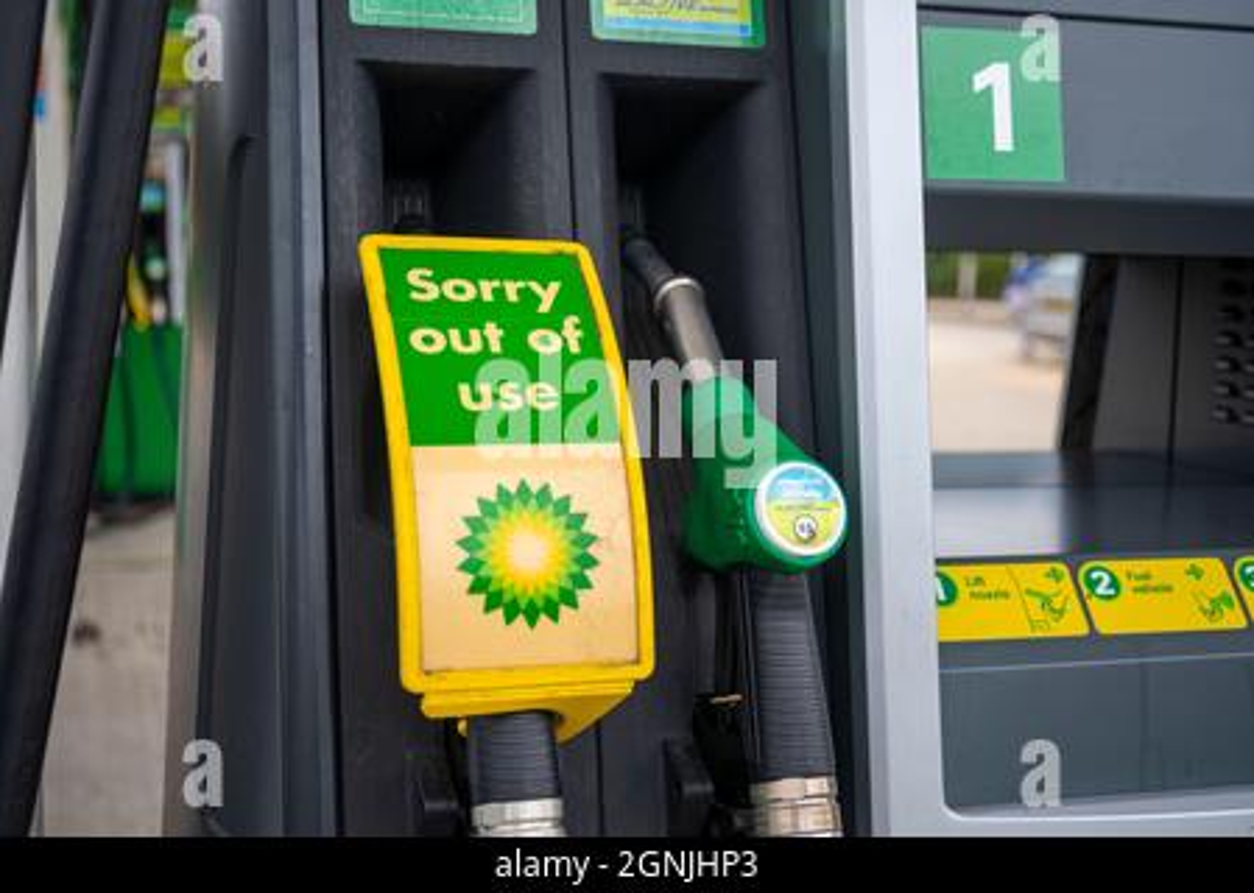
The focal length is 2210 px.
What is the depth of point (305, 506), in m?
1.23
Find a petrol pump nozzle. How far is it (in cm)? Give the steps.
Position in the image: (758, 553)
Edges: (640, 235), (825, 833)
Size in the image = √((825 − 640)² + (833 − 235)²) = 626 px
Actual size ≈ 34.7 cm
Depth = focal length × actual size / size in the image = 2210 × 34.7 / 626 = 122.5 cm
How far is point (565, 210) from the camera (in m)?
1.29
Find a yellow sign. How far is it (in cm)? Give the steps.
Position in the image: (512, 478)
Edges: (473, 244), (562, 735)
Size in the image = √((562 − 473)² + (735 − 244)²) = 499 px
Actual size ≈ 26.3 cm
Depth = focal length × actual size / size in the image = 2210 × 26.3 / 499 = 116.5 cm
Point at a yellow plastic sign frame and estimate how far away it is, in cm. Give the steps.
Position in the image: (523, 682)
Edges: (445, 241), (562, 738)
Size in the image = √((562 − 445)² + (738 − 241)²) = 511 px
Actual size ≈ 26.4 cm
Depth = focal length × actual size / size in the image = 2210 × 26.4 / 511 = 114.2 cm
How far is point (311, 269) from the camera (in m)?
1.24
